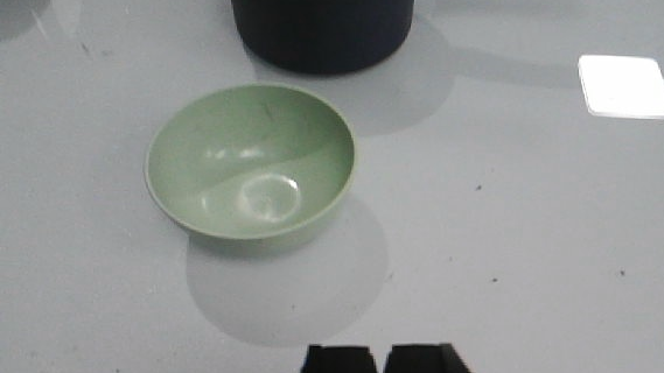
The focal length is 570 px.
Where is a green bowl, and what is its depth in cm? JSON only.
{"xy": [252, 162], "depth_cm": 44.5}
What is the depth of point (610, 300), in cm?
38.1
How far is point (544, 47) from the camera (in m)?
0.525
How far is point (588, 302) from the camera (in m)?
0.379
